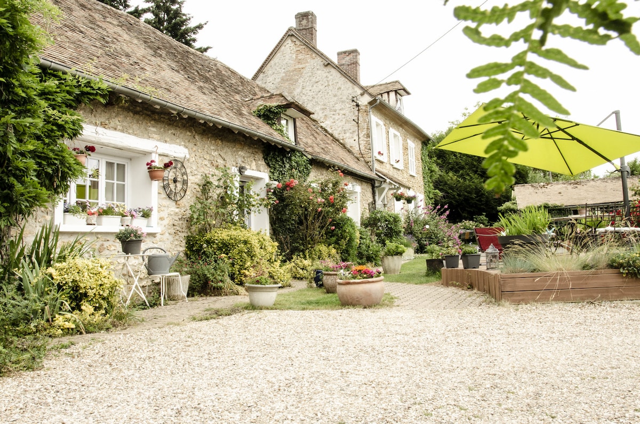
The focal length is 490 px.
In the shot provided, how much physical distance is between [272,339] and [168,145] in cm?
441

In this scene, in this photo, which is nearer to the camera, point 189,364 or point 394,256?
point 189,364

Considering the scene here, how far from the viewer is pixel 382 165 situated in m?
16.5

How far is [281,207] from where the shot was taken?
34.3 ft

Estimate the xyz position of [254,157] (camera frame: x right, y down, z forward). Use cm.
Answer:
(-134, -113, 1001)

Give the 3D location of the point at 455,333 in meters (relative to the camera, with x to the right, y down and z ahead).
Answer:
(1.33, 1.20, 4.79)

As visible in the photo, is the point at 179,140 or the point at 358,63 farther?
the point at 358,63

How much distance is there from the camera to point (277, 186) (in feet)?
33.1

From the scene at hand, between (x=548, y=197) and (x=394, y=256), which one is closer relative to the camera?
(x=394, y=256)

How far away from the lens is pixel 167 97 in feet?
25.6

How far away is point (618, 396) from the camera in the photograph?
2982 millimetres

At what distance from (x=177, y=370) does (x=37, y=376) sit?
3.34 feet

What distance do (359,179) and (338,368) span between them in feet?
37.0

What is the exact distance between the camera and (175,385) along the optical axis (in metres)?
3.39

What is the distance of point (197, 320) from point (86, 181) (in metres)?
2.68

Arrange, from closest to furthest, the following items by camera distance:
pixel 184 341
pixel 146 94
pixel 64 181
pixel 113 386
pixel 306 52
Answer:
pixel 113 386
pixel 184 341
pixel 64 181
pixel 146 94
pixel 306 52

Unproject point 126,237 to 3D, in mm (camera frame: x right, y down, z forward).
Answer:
(-2654, 351, 6680)

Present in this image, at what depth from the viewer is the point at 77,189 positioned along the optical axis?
6.83m

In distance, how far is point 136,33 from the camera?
32.8ft

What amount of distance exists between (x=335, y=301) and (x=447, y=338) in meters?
2.69

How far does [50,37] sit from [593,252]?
292 inches

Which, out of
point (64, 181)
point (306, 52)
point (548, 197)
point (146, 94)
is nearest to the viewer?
point (64, 181)

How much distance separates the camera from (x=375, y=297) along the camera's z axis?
258 inches
